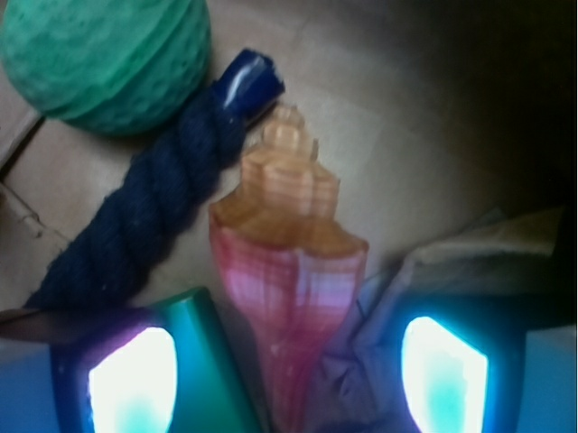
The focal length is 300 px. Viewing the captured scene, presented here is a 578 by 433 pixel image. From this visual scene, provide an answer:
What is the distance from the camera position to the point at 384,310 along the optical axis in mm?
76

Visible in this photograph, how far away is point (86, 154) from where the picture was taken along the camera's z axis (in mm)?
75

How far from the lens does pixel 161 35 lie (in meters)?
0.048

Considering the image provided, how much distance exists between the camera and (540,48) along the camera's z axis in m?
0.062

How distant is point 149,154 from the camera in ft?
0.217

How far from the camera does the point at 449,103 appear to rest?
7.4cm

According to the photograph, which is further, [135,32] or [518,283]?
[518,283]

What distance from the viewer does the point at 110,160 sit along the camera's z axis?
0.075 m

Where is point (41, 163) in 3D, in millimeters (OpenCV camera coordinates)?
(-62, -15, 75)

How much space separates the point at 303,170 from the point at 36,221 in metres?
0.072

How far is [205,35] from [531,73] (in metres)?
0.078

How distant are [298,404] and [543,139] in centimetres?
9.2

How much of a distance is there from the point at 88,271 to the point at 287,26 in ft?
0.247

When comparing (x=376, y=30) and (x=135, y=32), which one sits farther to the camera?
(x=376, y=30)

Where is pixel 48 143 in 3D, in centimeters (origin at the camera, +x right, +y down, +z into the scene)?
(-6.0, -2.0, 7.5)

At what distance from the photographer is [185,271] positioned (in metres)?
0.077

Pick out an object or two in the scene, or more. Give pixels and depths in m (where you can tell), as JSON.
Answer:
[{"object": "green ball", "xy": [104, 54], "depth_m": 0.045}, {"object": "green block", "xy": [209, 370], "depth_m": 0.067}, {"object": "dark blue rope", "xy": [145, 221]}, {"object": "shell", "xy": [291, 262], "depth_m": 0.054}]

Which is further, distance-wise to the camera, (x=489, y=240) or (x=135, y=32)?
(x=489, y=240)
